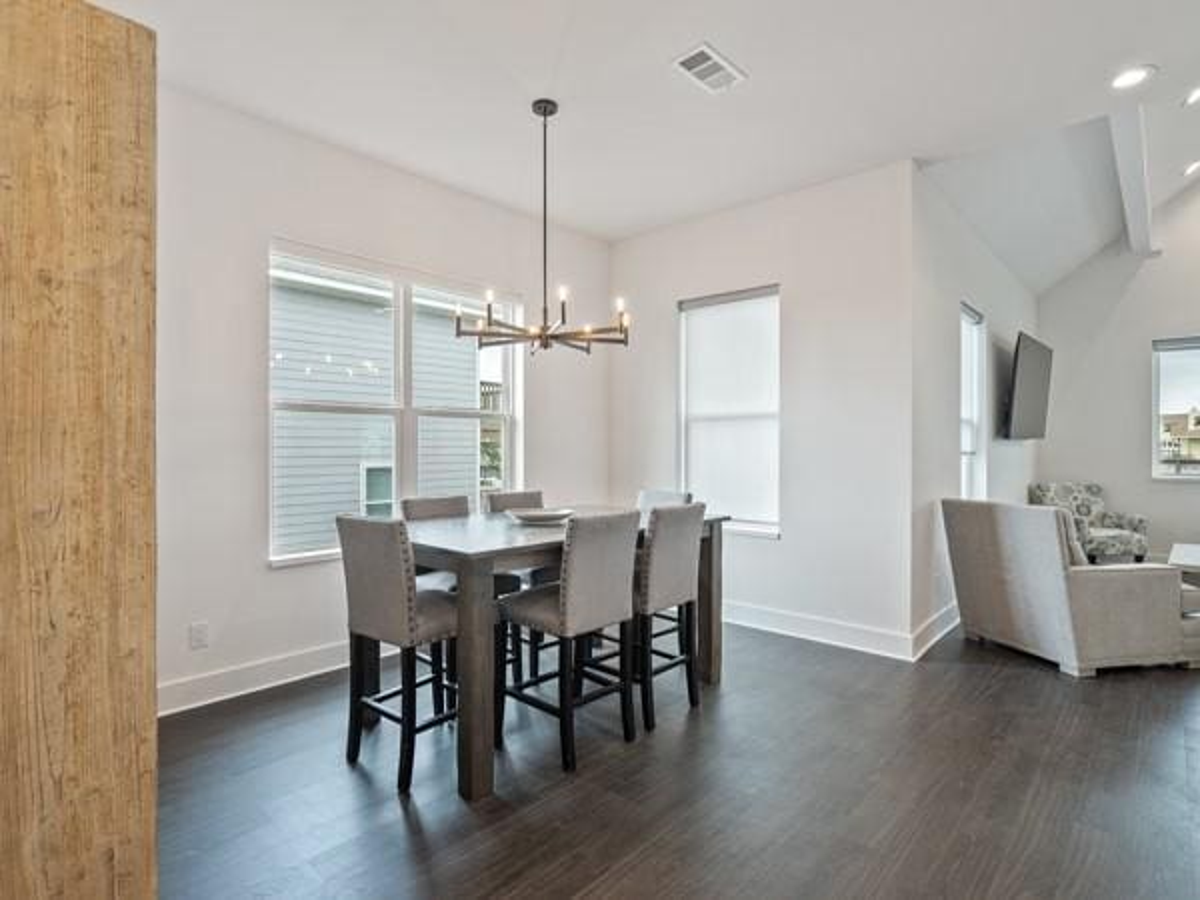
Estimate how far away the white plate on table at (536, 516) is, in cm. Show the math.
Edges: (507, 511), (574, 511)
True size ≈ 33.1 cm
Size in the image = 574 − 507 = 67 px
Focal length ≈ 650 px
Depth = focal length × true size / size in the image = 650 × 33.1 / 67 = 321.1 cm
